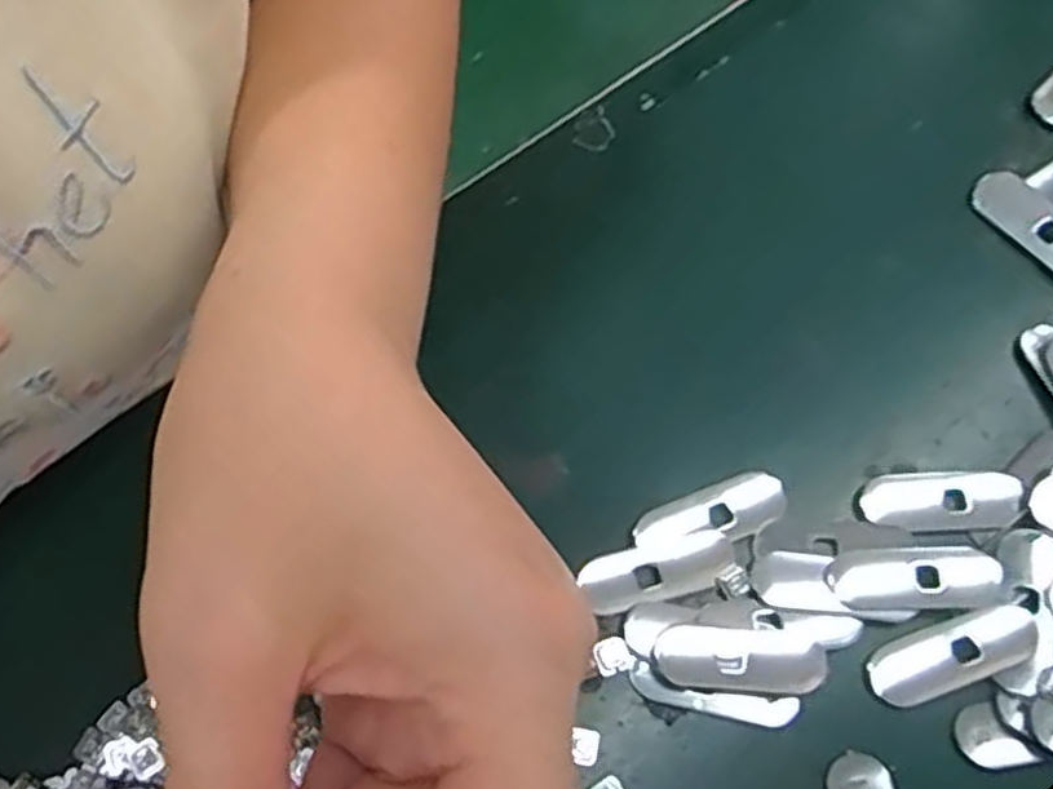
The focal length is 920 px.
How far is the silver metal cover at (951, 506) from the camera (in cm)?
29.5
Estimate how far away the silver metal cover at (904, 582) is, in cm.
28.4
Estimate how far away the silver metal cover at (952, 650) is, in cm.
27.8
